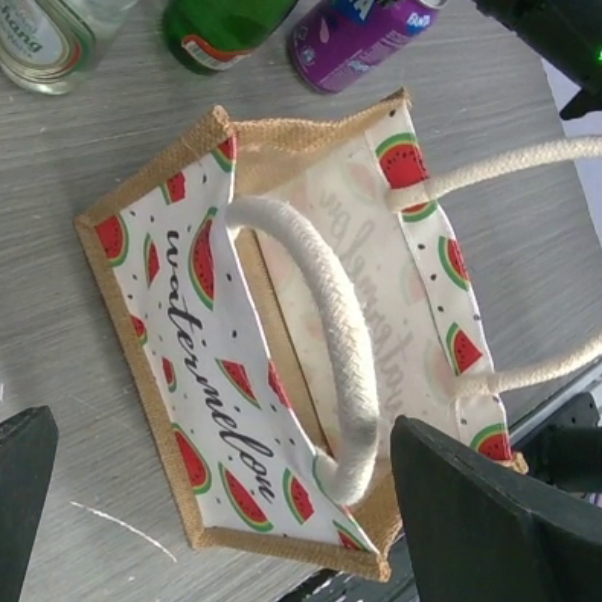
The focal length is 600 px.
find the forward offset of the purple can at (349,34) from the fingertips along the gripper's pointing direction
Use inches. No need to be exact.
15 inches.
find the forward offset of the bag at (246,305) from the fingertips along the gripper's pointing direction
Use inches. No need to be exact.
4 inches.
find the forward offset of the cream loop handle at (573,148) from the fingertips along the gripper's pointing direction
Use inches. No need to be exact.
7 inches.
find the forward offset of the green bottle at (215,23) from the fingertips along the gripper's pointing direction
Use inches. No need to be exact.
13 inches.
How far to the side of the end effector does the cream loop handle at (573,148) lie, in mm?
Right by 163 millimeters.
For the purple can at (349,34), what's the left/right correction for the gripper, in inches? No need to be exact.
Right by 3 inches.
